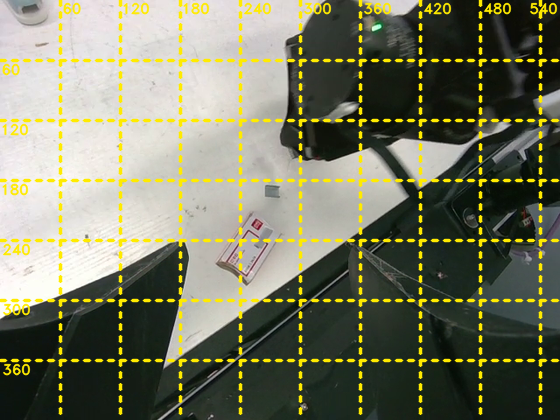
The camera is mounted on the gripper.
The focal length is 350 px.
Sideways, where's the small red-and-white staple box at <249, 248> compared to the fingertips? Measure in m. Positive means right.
-0.026

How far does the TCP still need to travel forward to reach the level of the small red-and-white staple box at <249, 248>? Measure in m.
0.118

